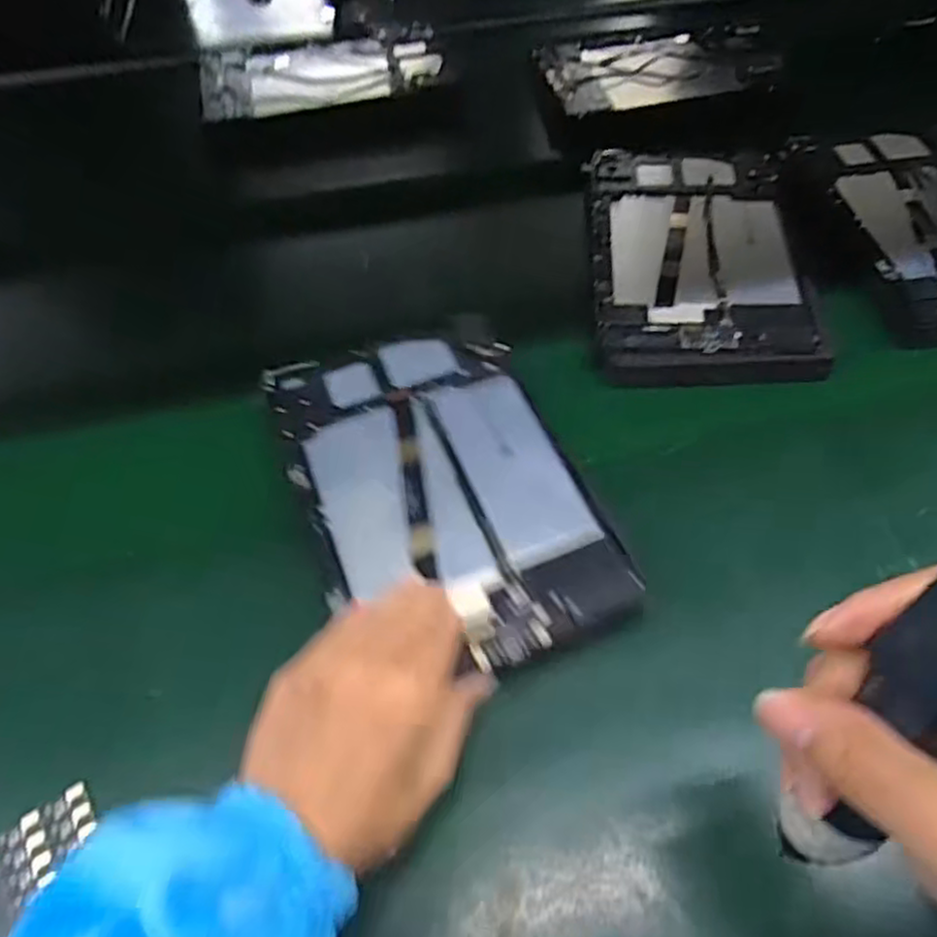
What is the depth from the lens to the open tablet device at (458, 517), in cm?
41.0
